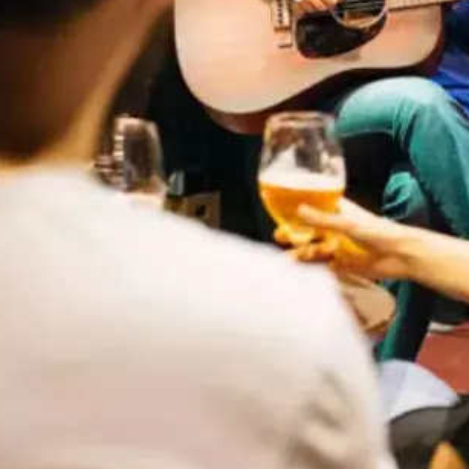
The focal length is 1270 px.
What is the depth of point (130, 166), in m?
1.331
